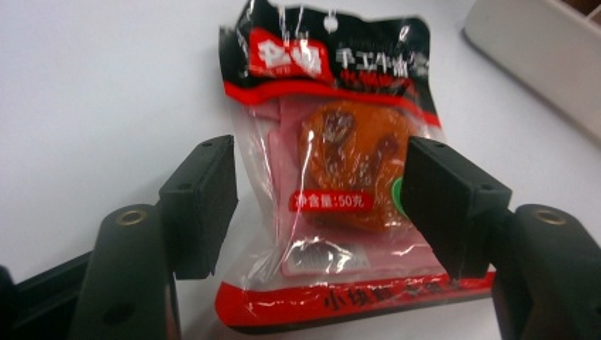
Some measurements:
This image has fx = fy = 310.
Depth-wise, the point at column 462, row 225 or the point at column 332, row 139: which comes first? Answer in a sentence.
That's the point at column 462, row 225.

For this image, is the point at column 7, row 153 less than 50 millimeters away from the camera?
no

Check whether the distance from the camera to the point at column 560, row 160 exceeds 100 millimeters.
yes

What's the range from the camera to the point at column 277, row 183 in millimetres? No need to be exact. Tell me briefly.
Roughly 106 millimeters.

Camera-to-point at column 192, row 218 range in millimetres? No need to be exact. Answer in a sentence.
It's roughly 71 millimeters from the lens.

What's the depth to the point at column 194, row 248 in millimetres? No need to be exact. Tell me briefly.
Around 74 millimeters.

